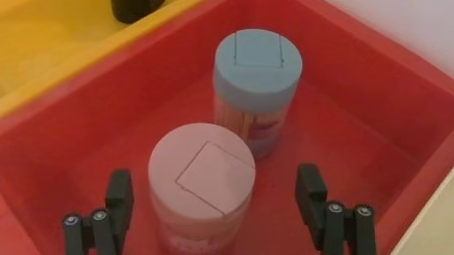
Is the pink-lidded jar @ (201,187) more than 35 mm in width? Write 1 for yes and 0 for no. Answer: 1
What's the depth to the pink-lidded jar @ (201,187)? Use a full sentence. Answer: From the viewpoint of this photo, the pink-lidded jar @ (201,187) is 173 mm away.
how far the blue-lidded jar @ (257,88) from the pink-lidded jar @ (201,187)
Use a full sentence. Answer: The blue-lidded jar @ (257,88) and the pink-lidded jar @ (201,187) are 65 mm apart.
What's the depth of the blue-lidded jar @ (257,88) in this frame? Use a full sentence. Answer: The range from the camera to the blue-lidded jar @ (257,88) is 210 mm.
